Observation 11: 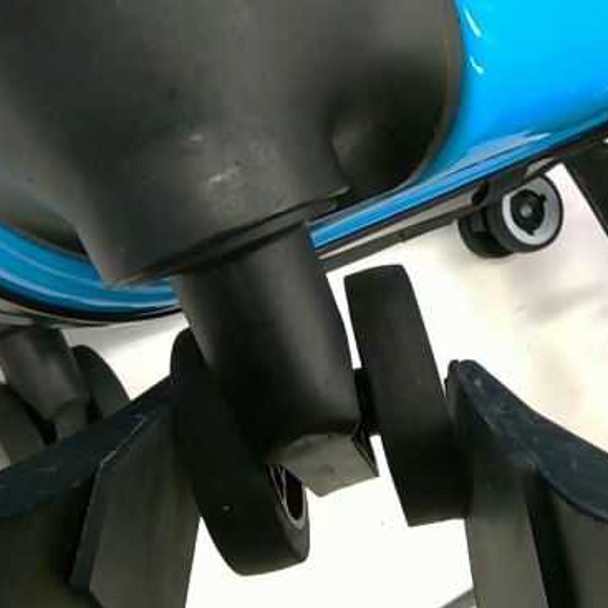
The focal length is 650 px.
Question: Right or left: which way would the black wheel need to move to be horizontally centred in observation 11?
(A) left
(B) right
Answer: (A) left

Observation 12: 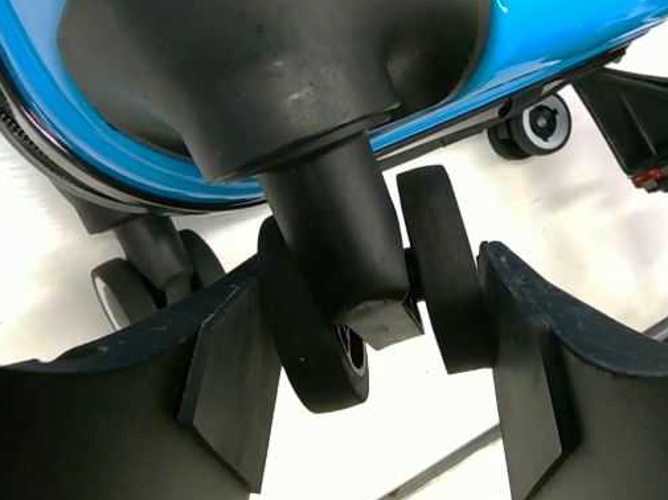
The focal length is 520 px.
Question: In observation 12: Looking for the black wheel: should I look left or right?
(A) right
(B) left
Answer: (A) right

